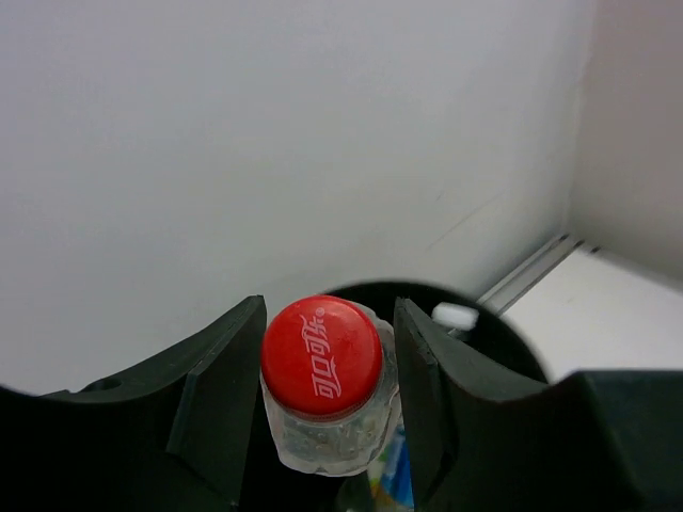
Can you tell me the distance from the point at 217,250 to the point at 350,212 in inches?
6.30

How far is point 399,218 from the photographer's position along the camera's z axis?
537 mm

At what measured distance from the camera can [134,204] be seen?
0.336 m

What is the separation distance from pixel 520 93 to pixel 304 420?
59.5 cm

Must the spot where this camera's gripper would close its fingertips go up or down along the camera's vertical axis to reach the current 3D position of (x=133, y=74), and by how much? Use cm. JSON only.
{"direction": "up", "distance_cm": 15.0}

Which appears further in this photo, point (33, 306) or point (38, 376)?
point (38, 376)

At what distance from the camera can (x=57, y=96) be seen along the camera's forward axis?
10.93 inches

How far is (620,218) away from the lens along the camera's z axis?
73.2 cm

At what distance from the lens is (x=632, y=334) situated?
0.593 meters

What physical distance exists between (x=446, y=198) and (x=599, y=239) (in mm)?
400

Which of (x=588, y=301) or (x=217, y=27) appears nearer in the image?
(x=217, y=27)

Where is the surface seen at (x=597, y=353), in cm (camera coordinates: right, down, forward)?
(35.3, 13.6, 58.1)

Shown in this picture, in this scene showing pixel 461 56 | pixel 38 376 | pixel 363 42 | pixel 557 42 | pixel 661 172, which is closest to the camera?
pixel 38 376

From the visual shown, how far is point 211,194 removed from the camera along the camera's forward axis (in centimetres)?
37.2

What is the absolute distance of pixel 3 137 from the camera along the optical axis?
27.0 cm

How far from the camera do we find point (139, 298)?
14.60 inches

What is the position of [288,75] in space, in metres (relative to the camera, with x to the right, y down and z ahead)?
(-0.050, -0.161, 0.369)

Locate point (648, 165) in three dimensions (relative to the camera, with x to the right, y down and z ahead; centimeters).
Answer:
(47.8, -14.3, 65.4)

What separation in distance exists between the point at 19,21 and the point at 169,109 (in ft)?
0.318

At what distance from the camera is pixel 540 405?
0.129ft

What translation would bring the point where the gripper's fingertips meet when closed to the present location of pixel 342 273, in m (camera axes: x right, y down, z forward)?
(0.002, 0.003, 0.366)

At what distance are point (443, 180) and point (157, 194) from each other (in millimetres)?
361

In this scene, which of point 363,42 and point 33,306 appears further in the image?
point 363,42

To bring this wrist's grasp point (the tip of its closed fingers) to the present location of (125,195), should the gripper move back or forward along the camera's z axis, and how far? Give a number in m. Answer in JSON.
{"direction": "forward", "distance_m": 0.180}

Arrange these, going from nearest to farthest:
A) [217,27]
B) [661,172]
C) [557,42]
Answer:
[217,27], [557,42], [661,172]

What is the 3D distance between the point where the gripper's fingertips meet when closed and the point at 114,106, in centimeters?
25.4

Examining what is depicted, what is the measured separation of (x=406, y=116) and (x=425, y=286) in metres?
0.213
